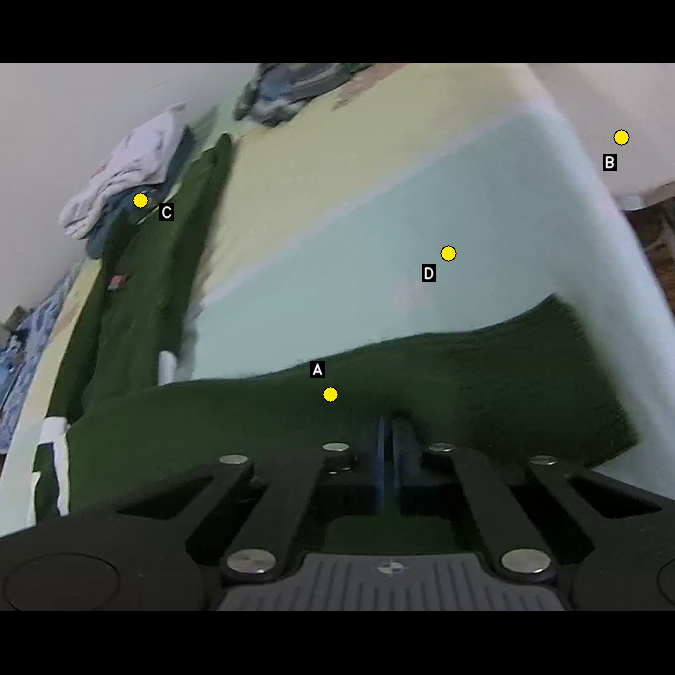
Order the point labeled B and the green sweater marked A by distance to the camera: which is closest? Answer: the green sweater marked A
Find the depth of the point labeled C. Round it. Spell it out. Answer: sixty-one centimetres
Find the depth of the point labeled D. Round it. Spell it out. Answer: twenty-one centimetres
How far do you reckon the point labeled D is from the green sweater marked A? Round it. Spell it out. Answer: nine centimetres
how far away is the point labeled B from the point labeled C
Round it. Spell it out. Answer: sixty centimetres
